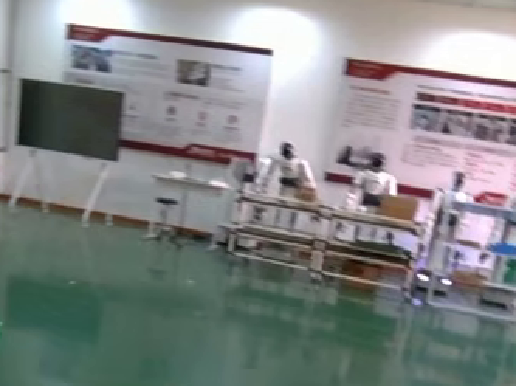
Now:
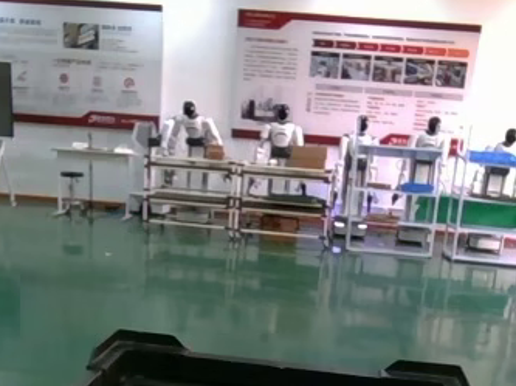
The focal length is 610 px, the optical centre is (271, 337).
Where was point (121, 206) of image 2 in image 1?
[209, 236]
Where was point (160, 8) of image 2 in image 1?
[270, 52]
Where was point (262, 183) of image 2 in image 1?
[349, 228]
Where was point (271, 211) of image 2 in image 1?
[355, 257]
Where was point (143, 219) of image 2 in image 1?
[228, 251]
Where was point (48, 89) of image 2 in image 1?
[156, 119]
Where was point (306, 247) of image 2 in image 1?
[386, 296]
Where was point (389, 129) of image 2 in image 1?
[485, 187]
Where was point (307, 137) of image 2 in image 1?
[400, 187]
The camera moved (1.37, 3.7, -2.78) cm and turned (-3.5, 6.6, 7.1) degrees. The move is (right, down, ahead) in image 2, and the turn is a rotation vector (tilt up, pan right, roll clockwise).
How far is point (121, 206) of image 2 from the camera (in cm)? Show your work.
In image 1: (209, 236)
Lens distortion: small
Without the rotation = (209, 236) rotated by (3.5, -6.6, -7.1) degrees = (121, 208)
Disparity in y = 208 - 206 = 2 px, too small to triangulate
Depth by eye ≈ 668.9 cm
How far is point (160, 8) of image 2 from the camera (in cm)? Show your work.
In image 1: (270, 52)
Lens distortion: small
Without the rotation = (270, 52) rotated by (3.5, -6.6, -7.1) degrees = (159, 9)
Disparity in x = 159 - 160 = -1 px, too small to triangulate
Depth by eye ≈ 614.4 cm
